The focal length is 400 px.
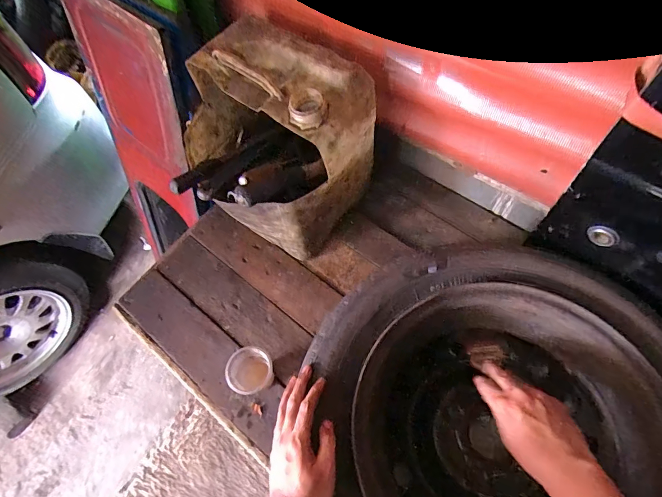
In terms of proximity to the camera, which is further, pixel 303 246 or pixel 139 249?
pixel 139 249

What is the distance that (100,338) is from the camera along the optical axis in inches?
58.26

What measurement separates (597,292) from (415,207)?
0.363 metres

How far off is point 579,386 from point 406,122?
489 mm

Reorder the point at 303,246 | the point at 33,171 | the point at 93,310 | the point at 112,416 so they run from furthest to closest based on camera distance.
the point at 93,310 > the point at 112,416 > the point at 33,171 > the point at 303,246

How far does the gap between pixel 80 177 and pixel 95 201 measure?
0.126 m

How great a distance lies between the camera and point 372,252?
79.5 centimetres

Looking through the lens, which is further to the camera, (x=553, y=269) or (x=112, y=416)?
(x=112, y=416)

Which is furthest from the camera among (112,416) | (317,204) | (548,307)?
(112,416)

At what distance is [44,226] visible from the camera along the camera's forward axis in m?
1.217

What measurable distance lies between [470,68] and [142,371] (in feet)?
4.696

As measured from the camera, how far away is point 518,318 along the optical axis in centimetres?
57.7

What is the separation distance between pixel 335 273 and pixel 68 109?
925 mm

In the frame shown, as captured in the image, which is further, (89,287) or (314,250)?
(89,287)

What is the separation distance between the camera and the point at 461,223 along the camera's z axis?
809 mm

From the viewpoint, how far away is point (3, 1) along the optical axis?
168.3 cm

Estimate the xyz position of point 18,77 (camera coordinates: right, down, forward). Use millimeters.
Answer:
(-791, -434, 1004)

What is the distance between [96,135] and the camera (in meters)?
1.236

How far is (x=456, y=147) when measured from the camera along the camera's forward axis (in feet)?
2.244

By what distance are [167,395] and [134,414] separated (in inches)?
5.33

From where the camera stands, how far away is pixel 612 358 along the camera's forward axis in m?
0.526

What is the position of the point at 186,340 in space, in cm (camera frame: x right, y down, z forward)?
(-26.4, 16.9, 72.6)

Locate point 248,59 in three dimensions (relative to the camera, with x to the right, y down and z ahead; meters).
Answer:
(-0.132, -0.302, 0.637)
